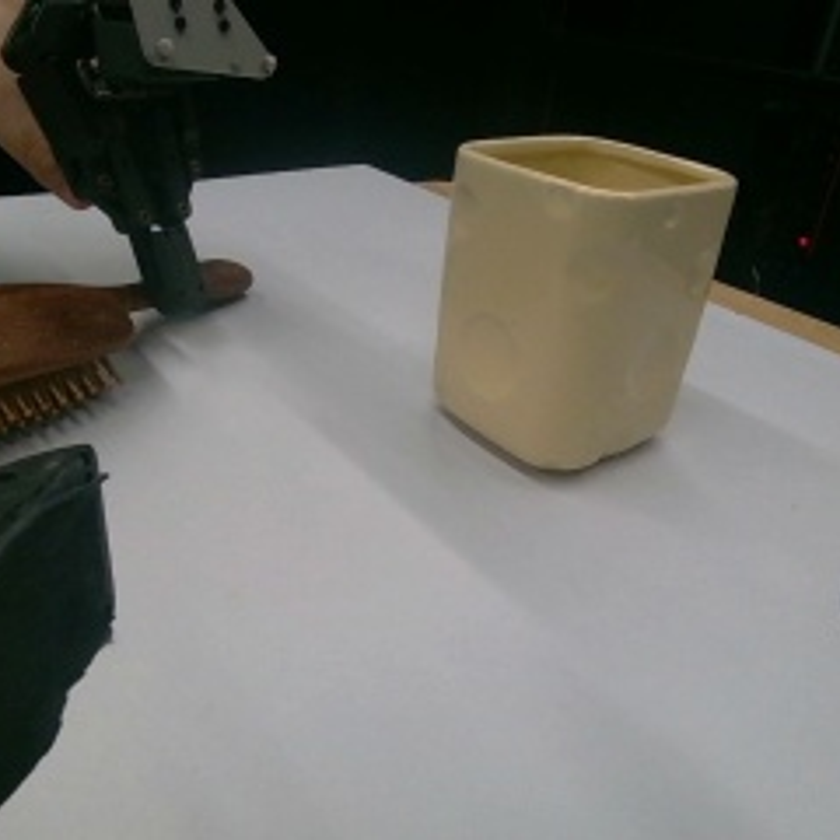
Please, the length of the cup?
The object referred to as the cup is roughly 0.136 metres long.
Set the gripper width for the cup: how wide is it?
For the cup, the width is 0.096 metres.
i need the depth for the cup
The z-distance from the camera to the cup is 0.238 metres.
